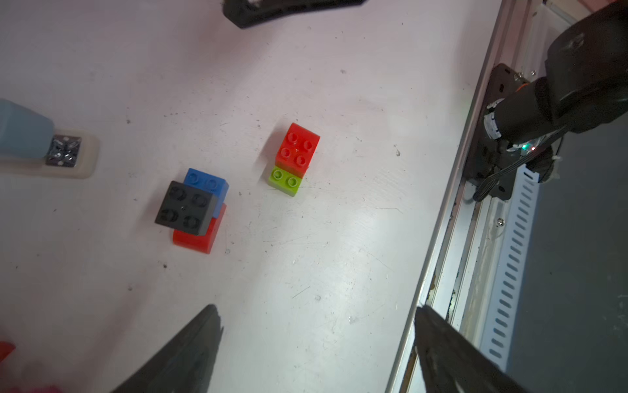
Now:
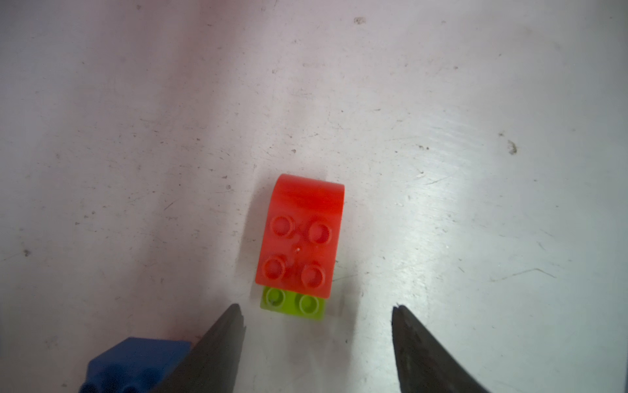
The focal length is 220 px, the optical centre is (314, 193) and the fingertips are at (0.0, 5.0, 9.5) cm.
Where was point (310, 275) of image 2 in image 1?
[299, 163]
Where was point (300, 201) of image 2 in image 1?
[301, 132]
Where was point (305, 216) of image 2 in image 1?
[302, 137]
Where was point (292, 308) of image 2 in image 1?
[284, 183]
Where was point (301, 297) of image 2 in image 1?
[289, 178]
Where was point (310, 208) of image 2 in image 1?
[305, 135]
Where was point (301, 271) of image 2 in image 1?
[296, 158]
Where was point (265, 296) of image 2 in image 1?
[272, 174]
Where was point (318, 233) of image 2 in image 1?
[306, 145]
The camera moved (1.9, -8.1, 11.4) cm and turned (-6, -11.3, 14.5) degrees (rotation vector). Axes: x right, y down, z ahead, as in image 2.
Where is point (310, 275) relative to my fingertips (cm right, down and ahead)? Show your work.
In image 1: (299, 163)
Lens distortion: small
Without the rotation = (299, 163) rotated by (6, 11.3, -14.5) degrees = (332, 138)
Disparity in y = 138 - 275 = -137 px
Pixels from centre = 138 - 193 = -55 px
Depth = (focal length * move down - pixels from centre * move ahead) / disparity = (220 * (-8.1) - (-55) * 11.4) / (-137) = (-1782 - (-627)) / (-137) = -1155 / (-137) = 8.4 cm
Right of the camera ≈ -0.2 cm
Down from the camera ≈ 2.9 cm
Offset = (right, down, depth) - fingertips = (-0.2, 2.9, 8.4) - (0.0, 5.0, 9.5) = (-0.2, -2.1, -1.1) cm
Is that point where the fingertips would close? no
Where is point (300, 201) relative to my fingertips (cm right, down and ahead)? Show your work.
In image 1: (301, 132)
Lens distortion: small, but non-square pixels can throw off triangulation
Estimated depth ≈ 9.7 cm
Right of the camera = (x - centre x) * depth / focal length = (300 - 314) * 9.7 / 220 = -0.6 cm
Down from the camera = (y - centre y) * depth / focal length = (201 - 193) * 9.7 / 220 = 0.4 cm
Offset = (right, down, depth) - fingertips = (-0.6, 0.4, 9.7) - (0.0, 5.0, 9.5) = (-0.6, -4.6, 0.2) cm
Is that point where the fingertips would close? no
